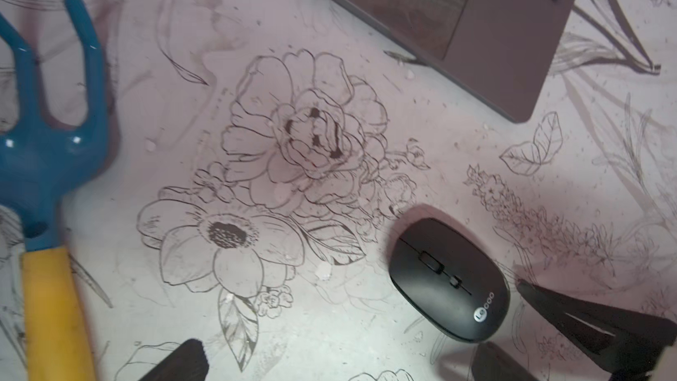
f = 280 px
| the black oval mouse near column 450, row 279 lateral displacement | right: 7.2 cm |
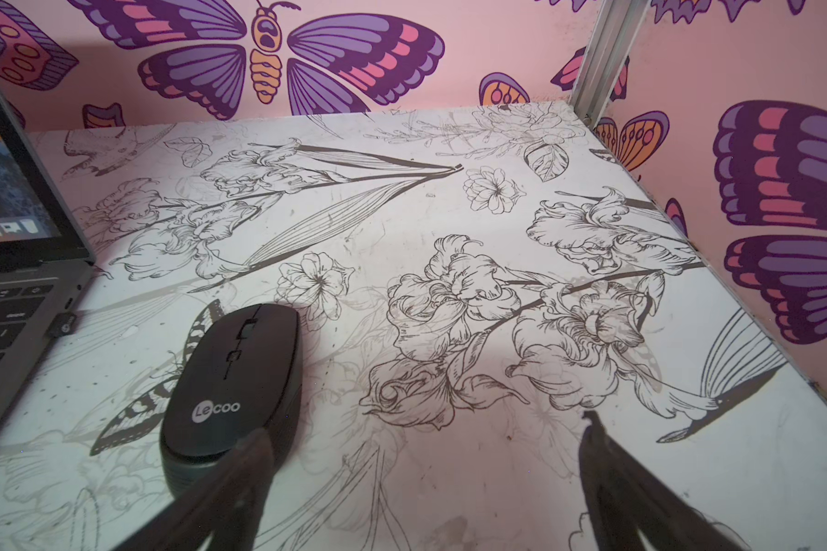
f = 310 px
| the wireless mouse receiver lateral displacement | left: 22.7 cm |
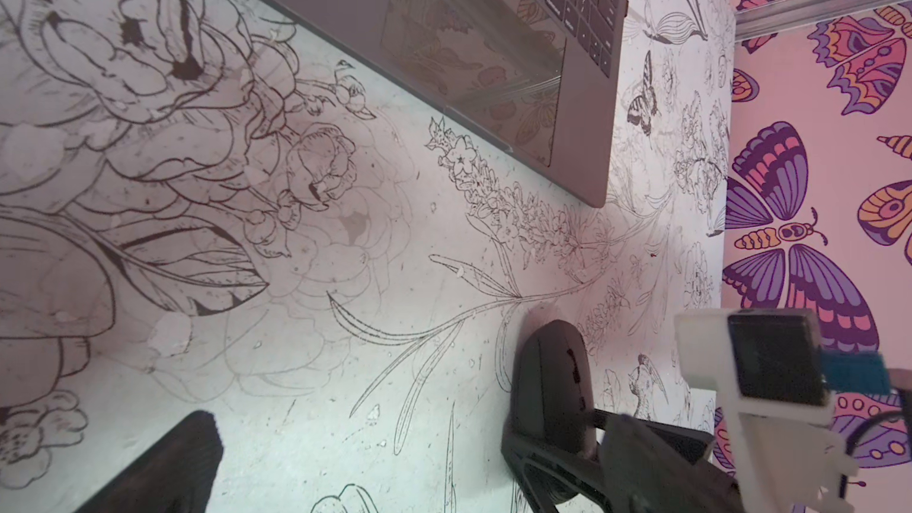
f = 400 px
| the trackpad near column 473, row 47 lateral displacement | right: 3.0 cm |
